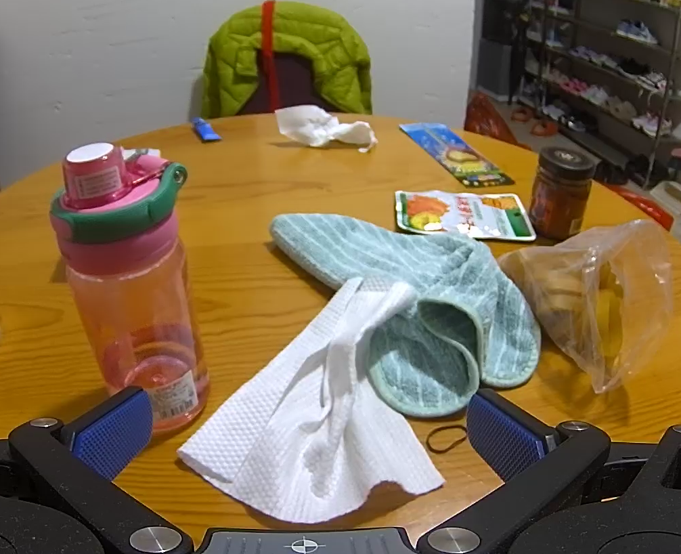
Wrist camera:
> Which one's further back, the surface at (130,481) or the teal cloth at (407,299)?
The teal cloth at (407,299)
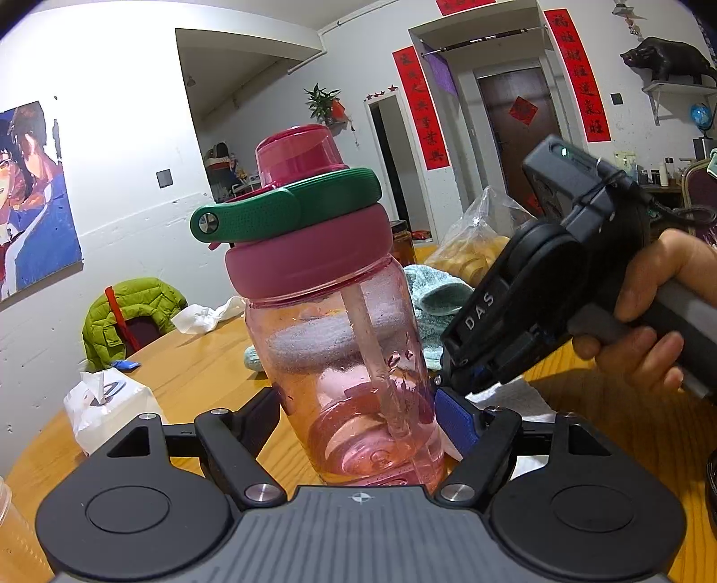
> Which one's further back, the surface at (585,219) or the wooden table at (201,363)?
The wooden table at (201,363)
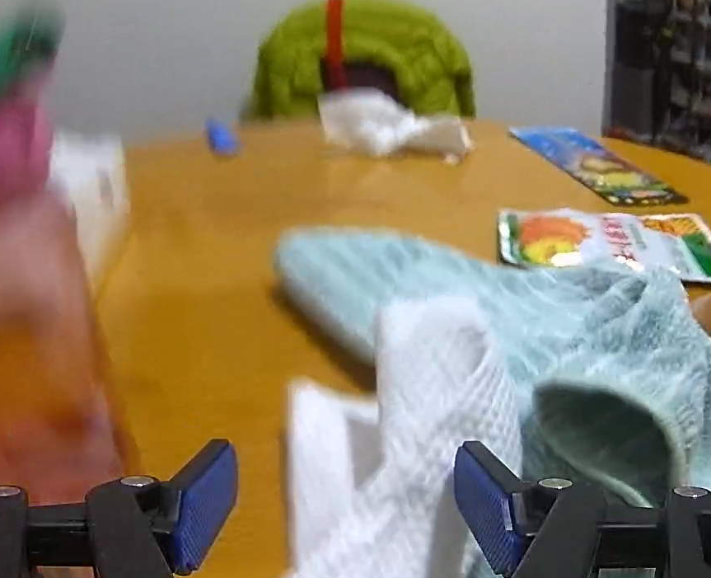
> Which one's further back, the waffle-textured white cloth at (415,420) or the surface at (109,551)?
The waffle-textured white cloth at (415,420)
